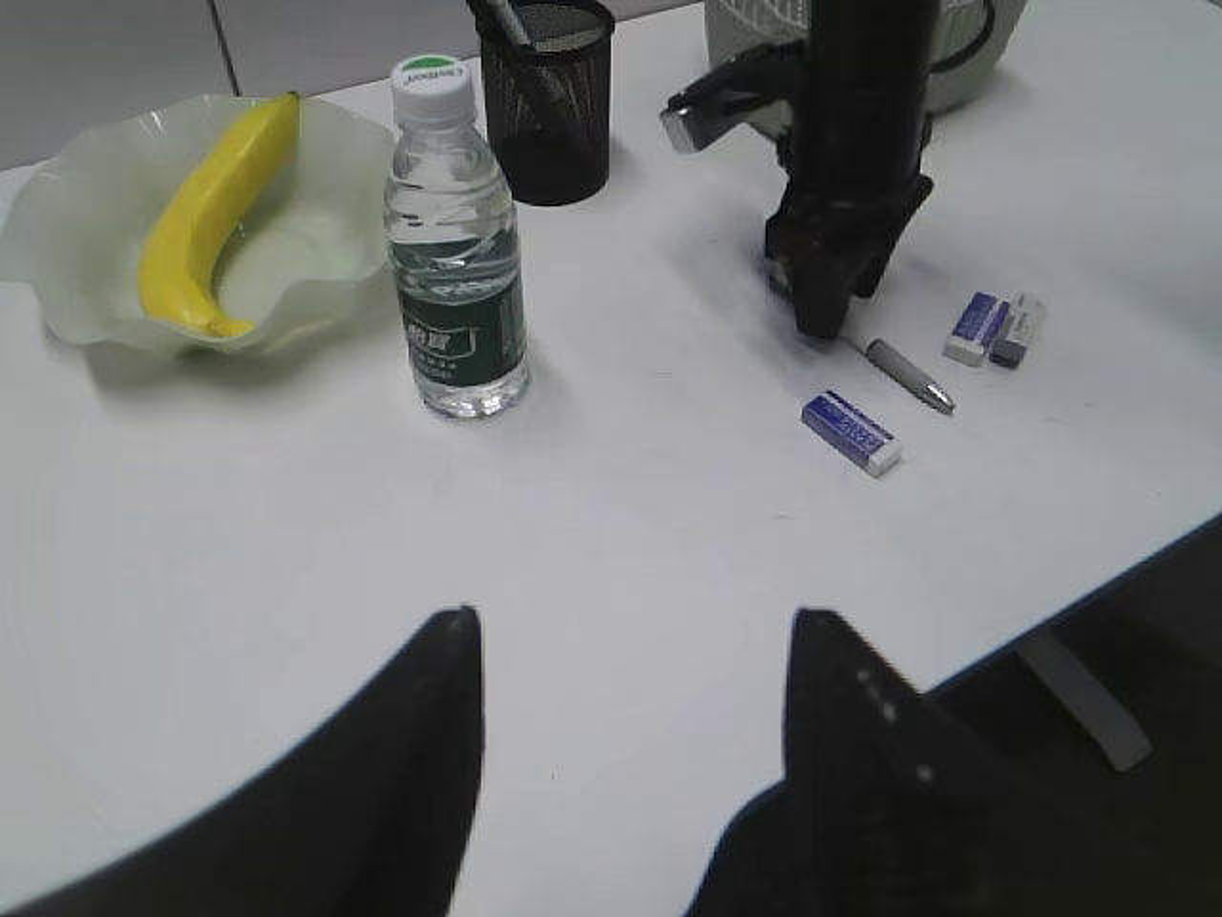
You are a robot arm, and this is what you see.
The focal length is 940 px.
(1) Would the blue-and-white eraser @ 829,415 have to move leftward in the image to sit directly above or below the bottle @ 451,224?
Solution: yes
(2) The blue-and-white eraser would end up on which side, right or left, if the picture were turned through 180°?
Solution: left
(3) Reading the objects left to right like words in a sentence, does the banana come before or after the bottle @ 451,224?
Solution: before
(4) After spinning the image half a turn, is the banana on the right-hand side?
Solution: yes
